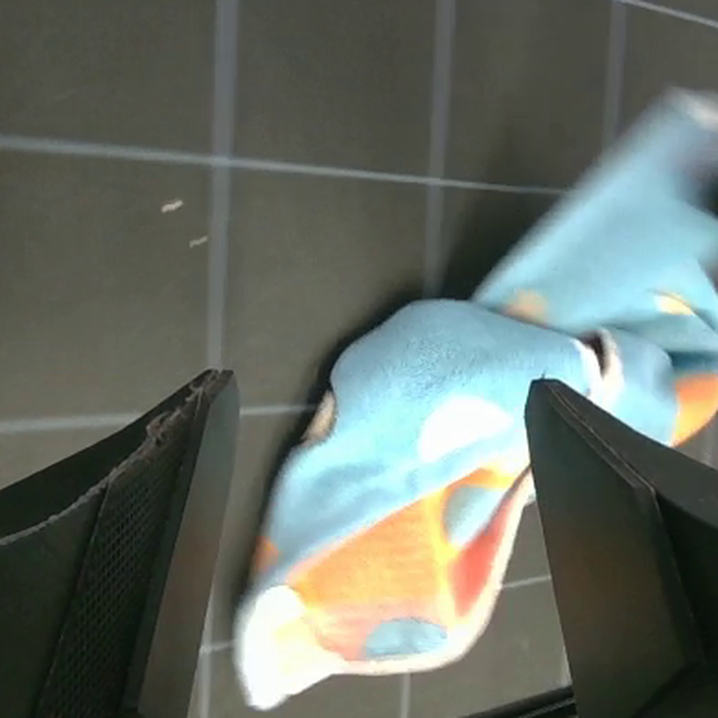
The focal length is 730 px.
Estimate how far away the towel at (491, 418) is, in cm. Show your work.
Real size ≈ 28.0 cm
Edge pixels: (235, 663), (706, 214)
Apparent size = √((706 - 235)² + (663 - 214)²) = 651 px
Distance = focal length · real size / apparent size = 730 · 28.0 / 651 = 31.4 cm
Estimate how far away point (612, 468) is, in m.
0.10
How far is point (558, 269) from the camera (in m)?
0.32
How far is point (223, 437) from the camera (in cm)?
14.3
